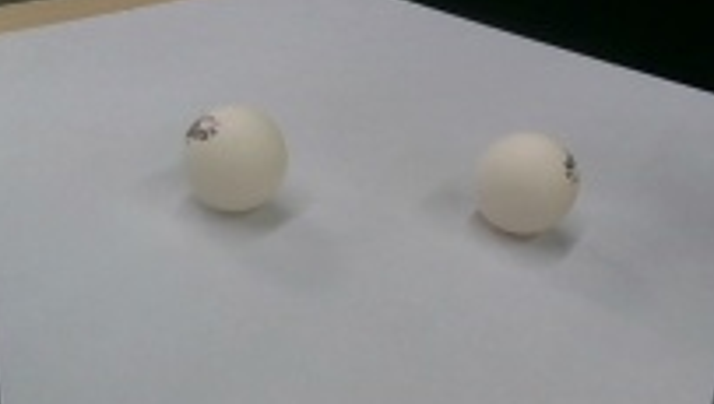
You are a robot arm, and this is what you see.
* **camera-to-point <15, 251> distance:** 0.248 m
* **camera range to point <346, 29>:** 0.508 m
* **point <680, 72> z distance from camera:** 0.845 m
